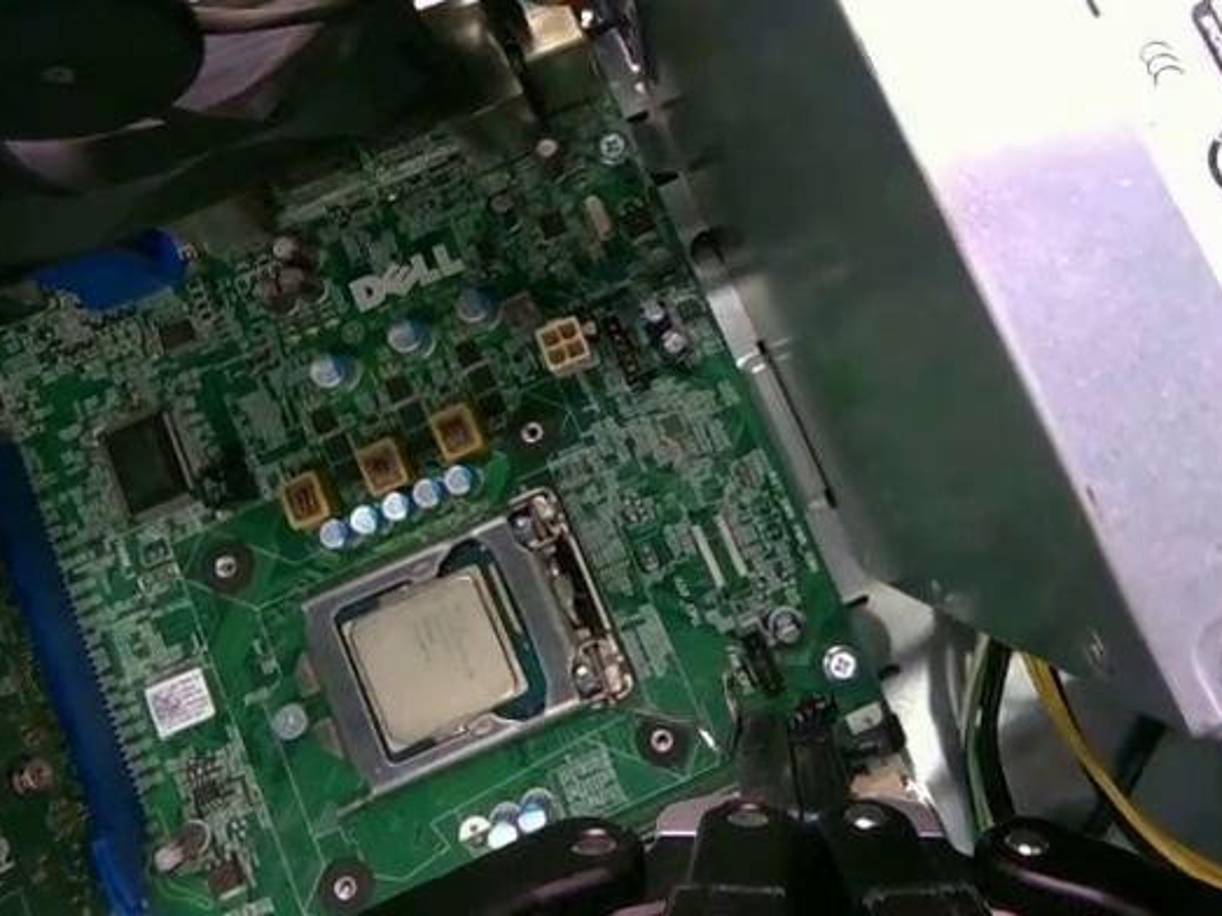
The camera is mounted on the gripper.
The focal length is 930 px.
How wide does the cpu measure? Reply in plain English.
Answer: Side to side, the width of the cpu is about 3.3 centimeters.
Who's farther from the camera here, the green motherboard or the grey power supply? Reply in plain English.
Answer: Given the green motherboard and the grey power supply, the farther one from the lens is the green motherboard.
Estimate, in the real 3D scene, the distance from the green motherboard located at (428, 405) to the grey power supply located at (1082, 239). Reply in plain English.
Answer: The green motherboard and the grey power supply are 17.1 centimeters apart.
